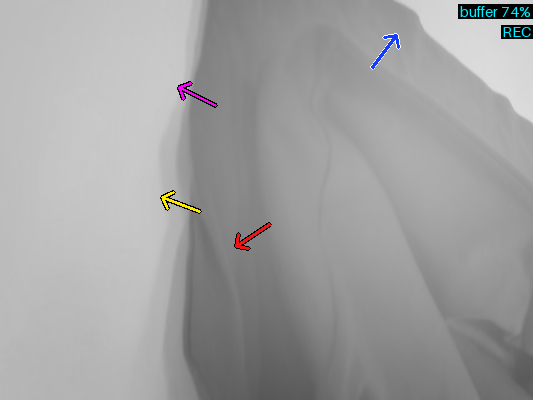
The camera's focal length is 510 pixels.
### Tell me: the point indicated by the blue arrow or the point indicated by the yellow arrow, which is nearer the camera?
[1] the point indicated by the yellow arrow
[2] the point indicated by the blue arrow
[1]

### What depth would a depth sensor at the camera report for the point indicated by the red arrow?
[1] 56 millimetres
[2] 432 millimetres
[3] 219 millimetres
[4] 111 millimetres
[3]

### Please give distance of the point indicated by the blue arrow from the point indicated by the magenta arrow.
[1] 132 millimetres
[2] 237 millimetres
[2]

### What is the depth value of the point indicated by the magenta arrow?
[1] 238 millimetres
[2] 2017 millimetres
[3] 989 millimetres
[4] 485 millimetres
[1]

